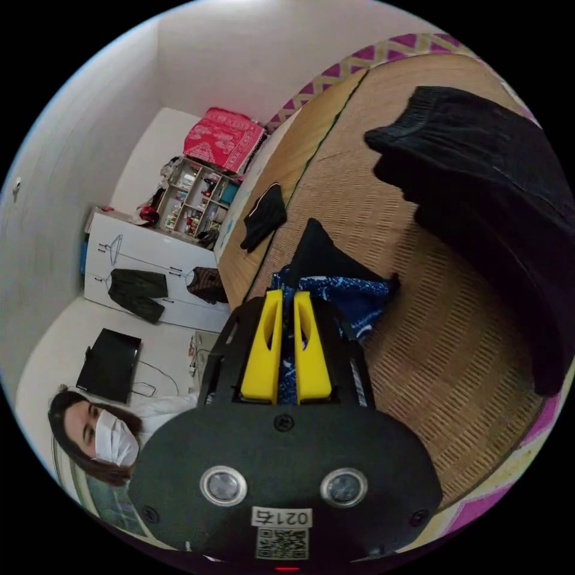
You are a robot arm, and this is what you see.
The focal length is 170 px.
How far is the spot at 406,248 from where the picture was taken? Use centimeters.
25.7 centimeters
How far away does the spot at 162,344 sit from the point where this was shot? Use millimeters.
2097 millimeters
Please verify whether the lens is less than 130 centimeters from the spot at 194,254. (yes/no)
no
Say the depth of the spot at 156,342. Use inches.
79.8 inches
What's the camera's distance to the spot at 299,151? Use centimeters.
78.7 centimeters
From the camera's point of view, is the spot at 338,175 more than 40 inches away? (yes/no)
no
